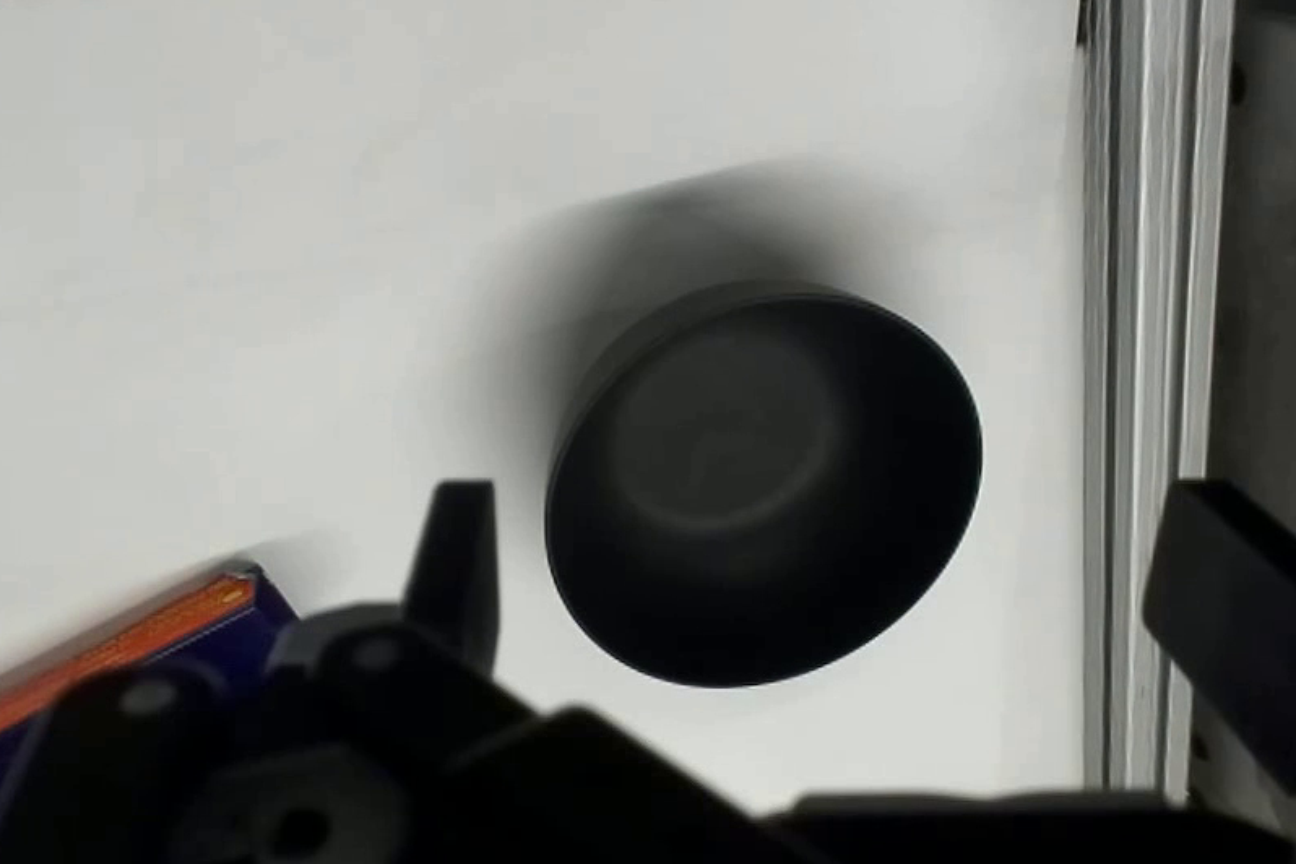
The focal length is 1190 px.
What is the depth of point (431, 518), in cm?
14.3
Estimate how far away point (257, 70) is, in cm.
38.4
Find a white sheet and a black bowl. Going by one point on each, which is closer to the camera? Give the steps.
White sheet: pixel (86, 268), depth ≈ 40.1 cm
Black bowl: pixel (765, 468), depth ≈ 47.7 cm
Depths: 40.1 < 47.7
Answer: white sheet
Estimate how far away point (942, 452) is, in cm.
43.6
